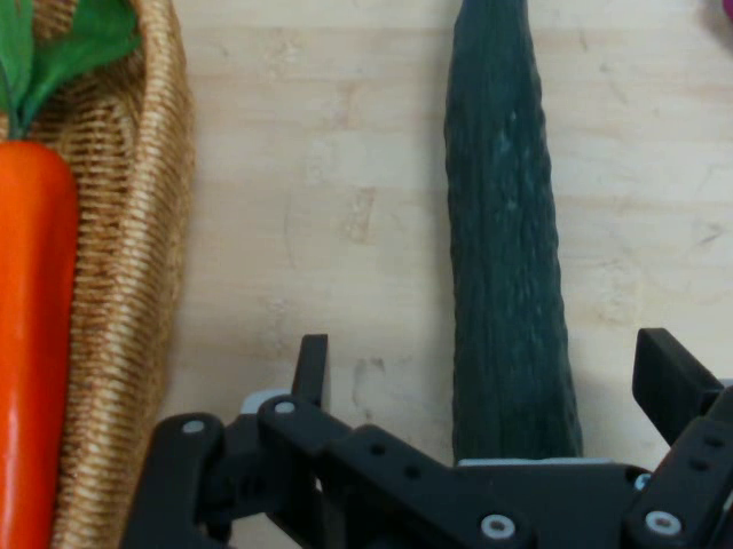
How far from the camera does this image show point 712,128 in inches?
10.05

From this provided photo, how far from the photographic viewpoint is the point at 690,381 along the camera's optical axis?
15.2 centimetres

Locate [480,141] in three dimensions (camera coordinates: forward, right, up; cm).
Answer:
(23.1, 3.8, 4.4)

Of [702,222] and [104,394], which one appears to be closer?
[104,394]

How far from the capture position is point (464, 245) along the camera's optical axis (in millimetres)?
225

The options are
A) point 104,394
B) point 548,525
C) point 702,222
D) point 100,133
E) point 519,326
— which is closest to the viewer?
point 548,525

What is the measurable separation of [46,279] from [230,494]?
0.149 meters

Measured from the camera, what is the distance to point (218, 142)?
0.934ft

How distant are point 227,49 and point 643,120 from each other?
17.1 cm

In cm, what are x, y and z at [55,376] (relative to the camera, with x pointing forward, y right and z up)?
(24.7, -11.0, -3.7)

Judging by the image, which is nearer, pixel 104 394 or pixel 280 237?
pixel 104 394

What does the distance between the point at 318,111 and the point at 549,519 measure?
21.1 centimetres

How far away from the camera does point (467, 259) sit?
223mm

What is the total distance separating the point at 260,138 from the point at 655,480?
8.52 inches

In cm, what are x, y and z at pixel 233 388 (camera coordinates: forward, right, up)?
(25.2, -4.9, -4.2)

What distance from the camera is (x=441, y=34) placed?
0.285 m

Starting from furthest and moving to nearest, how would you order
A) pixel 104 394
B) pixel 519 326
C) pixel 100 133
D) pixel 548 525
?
pixel 100 133, pixel 519 326, pixel 104 394, pixel 548 525

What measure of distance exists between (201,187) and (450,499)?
207mm

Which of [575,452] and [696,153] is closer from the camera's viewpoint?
[575,452]

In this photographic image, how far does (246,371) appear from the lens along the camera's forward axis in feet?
0.830

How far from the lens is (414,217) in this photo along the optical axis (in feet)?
0.860

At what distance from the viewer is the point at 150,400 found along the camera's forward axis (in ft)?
0.721

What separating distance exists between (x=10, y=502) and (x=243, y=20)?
0.683 ft
